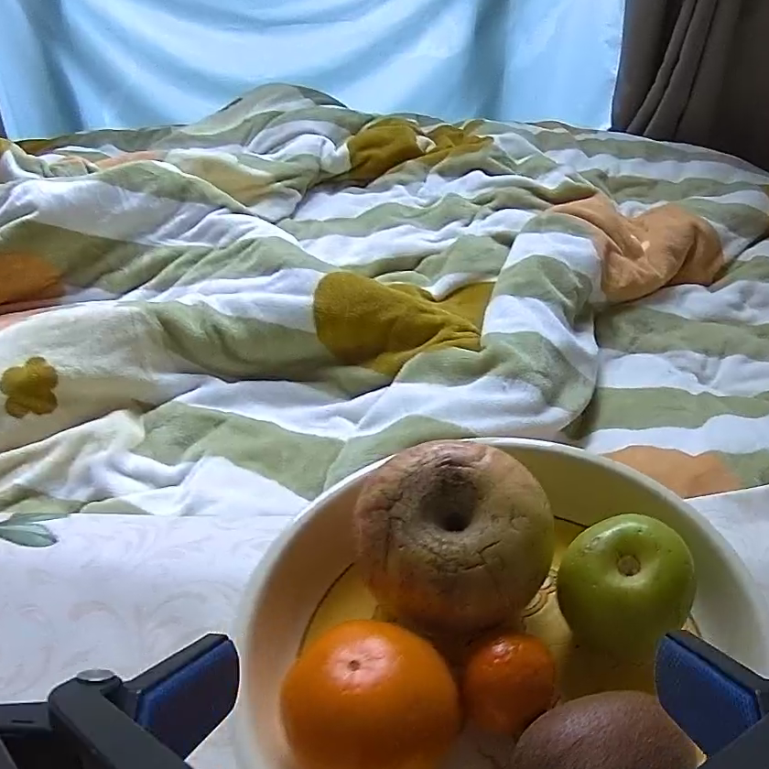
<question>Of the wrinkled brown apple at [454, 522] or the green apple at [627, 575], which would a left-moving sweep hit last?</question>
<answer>the wrinkled brown apple</answer>
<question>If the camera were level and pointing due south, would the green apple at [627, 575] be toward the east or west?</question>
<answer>west</answer>
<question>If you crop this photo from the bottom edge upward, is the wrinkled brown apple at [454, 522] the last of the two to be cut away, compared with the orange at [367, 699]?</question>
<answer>yes</answer>
